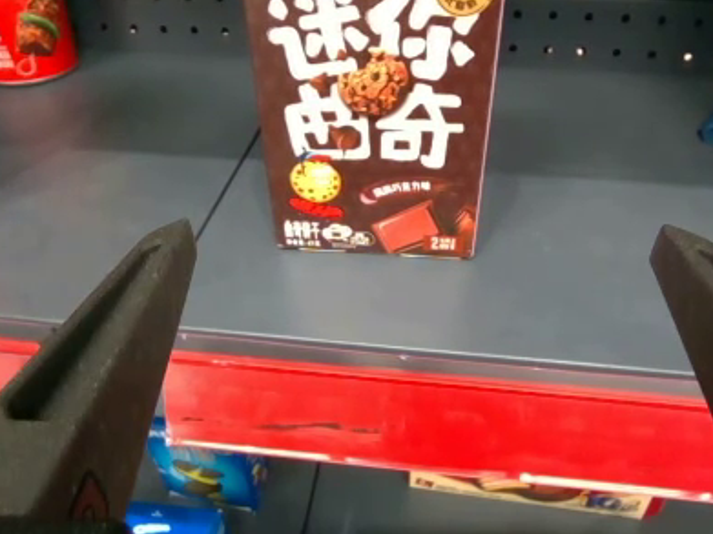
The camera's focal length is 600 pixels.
Euclidean the surface at [363, 285]–the surface at [378, 502]: 459 millimeters.
the surface at [363, 285] depth: 266 millimeters.
the surface at [531, 418] camera depth: 229 millimeters.
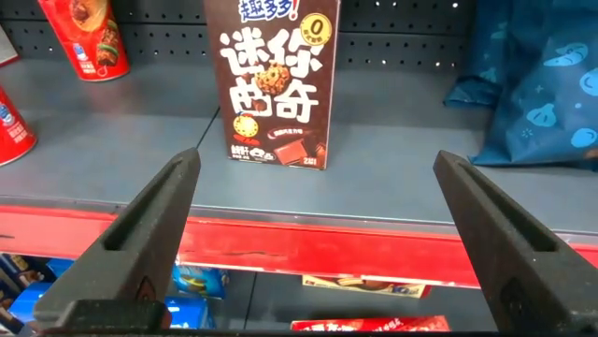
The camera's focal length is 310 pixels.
Euclidean the surface at [346, 83]–the surface at [16, 32]: 506 millimeters.
the surface at [346, 83] depth: 429 millimeters.
the surface at [264, 24] camera depth: 220 millimeters.
